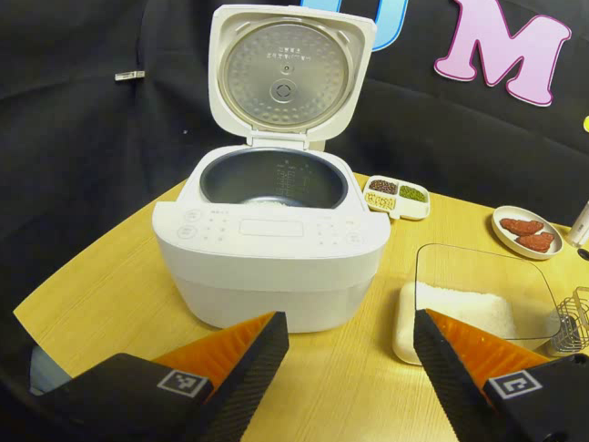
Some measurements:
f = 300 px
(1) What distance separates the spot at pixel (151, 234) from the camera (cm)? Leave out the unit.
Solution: 47.6
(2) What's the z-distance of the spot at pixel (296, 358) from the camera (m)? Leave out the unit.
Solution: 0.311
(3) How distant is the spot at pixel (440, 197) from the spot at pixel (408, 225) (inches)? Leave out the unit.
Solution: 7.7
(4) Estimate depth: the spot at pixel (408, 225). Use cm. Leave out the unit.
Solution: 56.3
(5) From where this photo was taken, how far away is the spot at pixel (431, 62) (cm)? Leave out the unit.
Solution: 54.6
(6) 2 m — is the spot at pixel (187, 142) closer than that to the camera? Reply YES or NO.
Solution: YES
